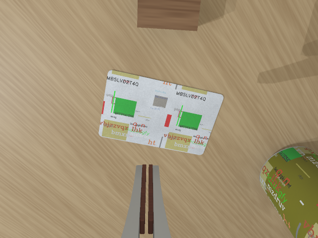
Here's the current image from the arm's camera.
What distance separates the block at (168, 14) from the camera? approx. 13.4 centimeters
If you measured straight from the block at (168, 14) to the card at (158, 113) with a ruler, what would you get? approx. 7.2 centimeters
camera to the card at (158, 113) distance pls approx. 18.0 centimeters
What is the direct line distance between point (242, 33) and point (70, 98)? approx. 12.8 centimeters
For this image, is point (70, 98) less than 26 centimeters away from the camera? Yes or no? yes
